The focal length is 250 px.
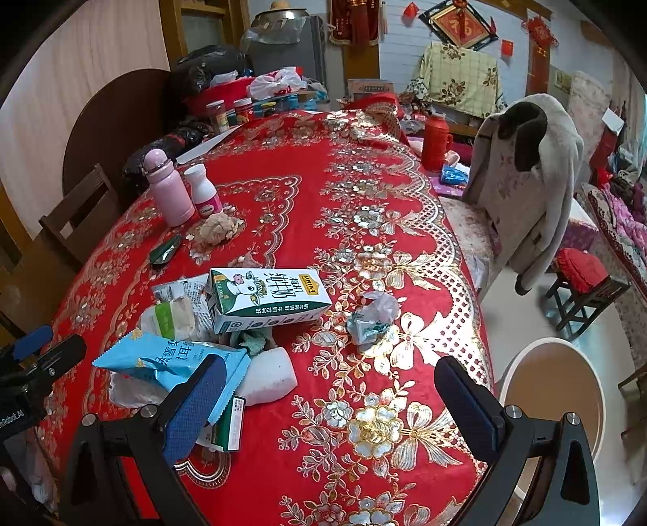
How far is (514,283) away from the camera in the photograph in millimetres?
1176

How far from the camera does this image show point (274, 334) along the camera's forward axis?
0.888 feet

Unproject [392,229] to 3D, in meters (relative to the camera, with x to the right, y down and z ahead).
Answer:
(0.103, -0.089, 0.368)

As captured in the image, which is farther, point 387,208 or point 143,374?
point 387,208

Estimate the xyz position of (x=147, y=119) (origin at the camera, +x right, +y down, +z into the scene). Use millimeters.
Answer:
(-966, -911, 856)

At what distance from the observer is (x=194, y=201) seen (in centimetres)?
39.5

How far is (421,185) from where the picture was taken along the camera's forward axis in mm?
455

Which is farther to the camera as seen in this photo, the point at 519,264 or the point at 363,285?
the point at 519,264

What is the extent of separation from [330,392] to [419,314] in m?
0.131

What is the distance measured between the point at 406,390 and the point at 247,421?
0.520 ft

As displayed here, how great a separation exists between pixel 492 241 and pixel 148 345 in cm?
98.2

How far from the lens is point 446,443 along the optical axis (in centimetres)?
17.9

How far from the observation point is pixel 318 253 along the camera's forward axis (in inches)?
13.60

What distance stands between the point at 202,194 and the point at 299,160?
28.7cm

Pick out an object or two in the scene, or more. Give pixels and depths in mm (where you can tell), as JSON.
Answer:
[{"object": "coat-draped chair", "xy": [525, 178], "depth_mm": 496}, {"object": "crumpled clear wrapper", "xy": [373, 318]}, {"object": "round stool", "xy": [554, 384]}, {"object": "milk carton", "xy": [266, 297], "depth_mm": 212}, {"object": "blue snack wrapper", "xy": [165, 357], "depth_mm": 170}]

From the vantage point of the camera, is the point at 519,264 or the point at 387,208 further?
the point at 519,264

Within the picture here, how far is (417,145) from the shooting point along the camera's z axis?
1312 mm

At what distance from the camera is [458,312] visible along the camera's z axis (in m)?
0.267
